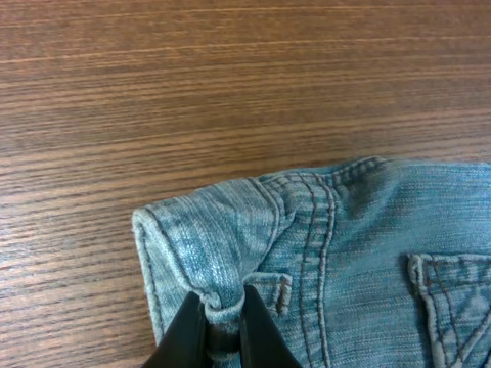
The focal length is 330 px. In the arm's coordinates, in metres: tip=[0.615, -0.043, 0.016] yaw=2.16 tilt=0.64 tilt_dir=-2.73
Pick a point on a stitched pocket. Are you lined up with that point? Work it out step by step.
Stitched pocket: at (486, 294)
Where the gripper would land if lowered straight down: (223, 302)
Gap right in the picture ≈ 0.110 m
Gap up in the picture ≈ -0.003 m
Picture right, in the arm's axes = (cos(yaw), sin(yaw)) = (cos(2.16), sin(2.16)) = (-0.556, 0.831)
Picture up, in the arm's axes = (-sin(yaw), cos(yaw)) = (-0.831, -0.556)
Move = gap right * picture right + gap up * picture up = 0.110 * (-0.556, 0.831) + (-0.003) * (-0.831, -0.556) = (-0.059, 0.093) m
New position = tip + move = (0.615, -0.043) + (-0.059, 0.093) = (0.556, 0.050) m
Distance to move = sqrt((-0.059)^2 + 0.093^2) = 0.110 m
Lined up (within 0.02 m)? 0.110 >= 0.02, so no
